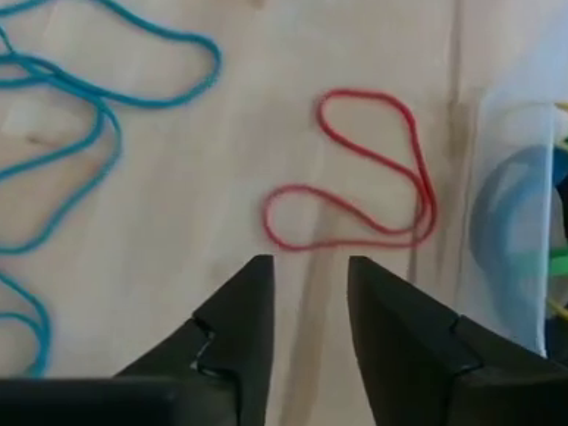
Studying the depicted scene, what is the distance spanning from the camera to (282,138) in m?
0.21

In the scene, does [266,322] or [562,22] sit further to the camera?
[562,22]

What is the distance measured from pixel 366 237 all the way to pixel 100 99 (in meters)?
0.12

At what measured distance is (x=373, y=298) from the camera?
8.9cm

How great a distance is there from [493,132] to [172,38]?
0.16 m

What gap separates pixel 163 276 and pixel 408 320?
0.12 meters

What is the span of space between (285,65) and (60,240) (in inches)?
4.81

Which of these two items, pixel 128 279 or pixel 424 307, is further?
pixel 128 279

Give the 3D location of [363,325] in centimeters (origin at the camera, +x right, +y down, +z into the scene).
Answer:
(1.6, 2.2, 9.6)

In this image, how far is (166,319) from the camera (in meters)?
0.18

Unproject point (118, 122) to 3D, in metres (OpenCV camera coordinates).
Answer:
(-0.068, -0.037, 0.193)

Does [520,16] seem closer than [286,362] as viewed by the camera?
No

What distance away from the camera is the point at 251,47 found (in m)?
0.22

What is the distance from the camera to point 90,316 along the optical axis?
17.2 cm

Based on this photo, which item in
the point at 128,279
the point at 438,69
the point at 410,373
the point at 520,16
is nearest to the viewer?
the point at 410,373

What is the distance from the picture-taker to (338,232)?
0.666 feet

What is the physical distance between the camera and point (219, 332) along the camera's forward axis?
68 mm

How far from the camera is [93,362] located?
0.17 meters

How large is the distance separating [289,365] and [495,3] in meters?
0.22

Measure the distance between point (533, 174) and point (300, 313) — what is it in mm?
116

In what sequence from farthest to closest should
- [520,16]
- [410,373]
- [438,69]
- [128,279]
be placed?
[520,16]
[438,69]
[128,279]
[410,373]

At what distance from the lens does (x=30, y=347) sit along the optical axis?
0.542 ft

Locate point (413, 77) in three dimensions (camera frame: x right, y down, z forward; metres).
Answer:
(0.063, -0.067, 0.234)
